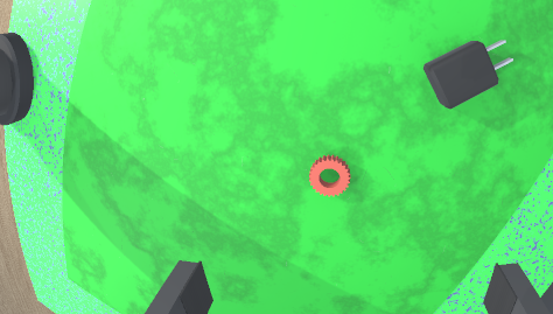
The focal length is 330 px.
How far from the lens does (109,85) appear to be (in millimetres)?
234

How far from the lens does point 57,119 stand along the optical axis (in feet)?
0.854

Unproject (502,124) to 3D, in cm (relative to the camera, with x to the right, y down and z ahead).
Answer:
(15.1, -2.2, 18.0)

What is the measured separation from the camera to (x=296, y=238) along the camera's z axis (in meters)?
0.243

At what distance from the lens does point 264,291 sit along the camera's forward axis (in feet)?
0.888

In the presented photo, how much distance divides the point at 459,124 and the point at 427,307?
6.65 inches

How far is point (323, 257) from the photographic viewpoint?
245 mm

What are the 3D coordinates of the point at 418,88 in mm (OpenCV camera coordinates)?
(88, -44, 187)

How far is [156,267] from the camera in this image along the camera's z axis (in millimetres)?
290

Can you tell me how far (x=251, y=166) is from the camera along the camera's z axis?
9.05 inches

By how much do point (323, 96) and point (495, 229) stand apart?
6.64 inches

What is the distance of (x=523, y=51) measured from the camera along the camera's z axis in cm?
16.1
